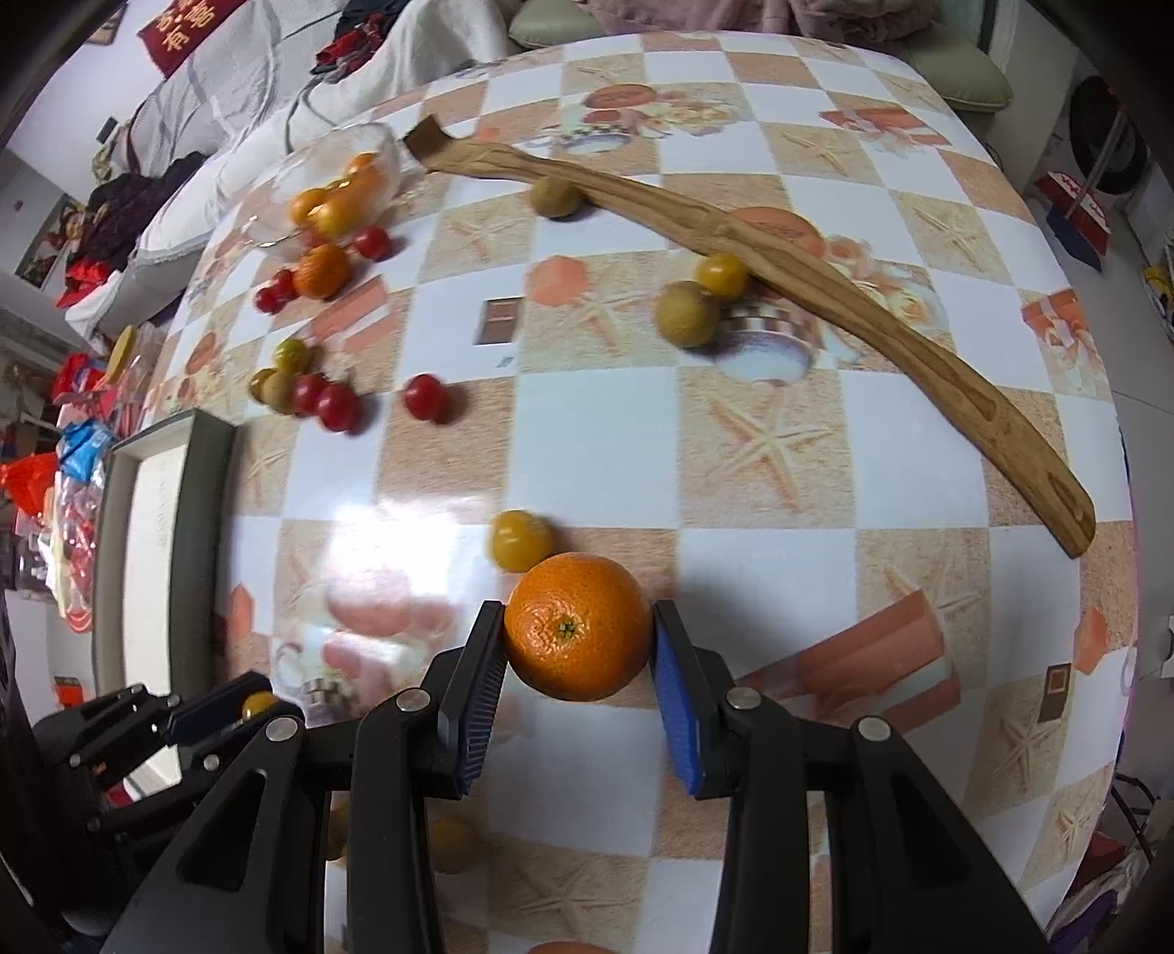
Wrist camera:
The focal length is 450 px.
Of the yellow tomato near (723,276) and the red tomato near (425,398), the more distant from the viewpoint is the red tomato.
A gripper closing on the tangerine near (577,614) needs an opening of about 4 cm.
